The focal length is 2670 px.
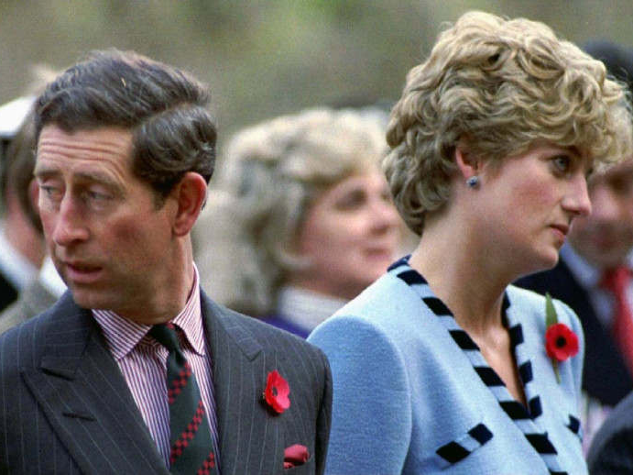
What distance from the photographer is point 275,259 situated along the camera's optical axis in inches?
423

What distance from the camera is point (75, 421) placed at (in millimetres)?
5250

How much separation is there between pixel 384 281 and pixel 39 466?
6.74 ft

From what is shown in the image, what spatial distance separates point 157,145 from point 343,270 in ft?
17.3

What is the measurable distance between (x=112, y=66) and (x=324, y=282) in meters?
5.15

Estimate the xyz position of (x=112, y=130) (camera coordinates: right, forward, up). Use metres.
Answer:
(-0.41, 5.34, 0.21)

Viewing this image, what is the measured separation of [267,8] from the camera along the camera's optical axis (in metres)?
22.4

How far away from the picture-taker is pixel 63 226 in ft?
17.3

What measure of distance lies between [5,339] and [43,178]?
35 cm

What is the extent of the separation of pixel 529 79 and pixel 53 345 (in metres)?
1.89

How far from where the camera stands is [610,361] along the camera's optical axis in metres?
10.5

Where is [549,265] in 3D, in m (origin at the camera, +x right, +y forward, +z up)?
(0.60, 6.91, -0.07)

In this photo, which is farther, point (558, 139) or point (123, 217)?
point (558, 139)

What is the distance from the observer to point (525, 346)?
7.43 metres

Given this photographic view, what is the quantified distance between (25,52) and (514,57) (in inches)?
559

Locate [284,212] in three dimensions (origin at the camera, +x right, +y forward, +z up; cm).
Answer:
(-13, 1074, 10)

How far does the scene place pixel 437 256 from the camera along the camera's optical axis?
7.03 m

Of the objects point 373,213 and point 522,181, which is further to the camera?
point 373,213

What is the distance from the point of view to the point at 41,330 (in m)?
5.51

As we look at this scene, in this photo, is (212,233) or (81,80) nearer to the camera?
(81,80)

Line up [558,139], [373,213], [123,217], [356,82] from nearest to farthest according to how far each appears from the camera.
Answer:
1. [123,217]
2. [558,139]
3. [373,213]
4. [356,82]

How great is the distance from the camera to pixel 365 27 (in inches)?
887

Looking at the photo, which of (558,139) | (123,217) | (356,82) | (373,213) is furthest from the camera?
(356,82)
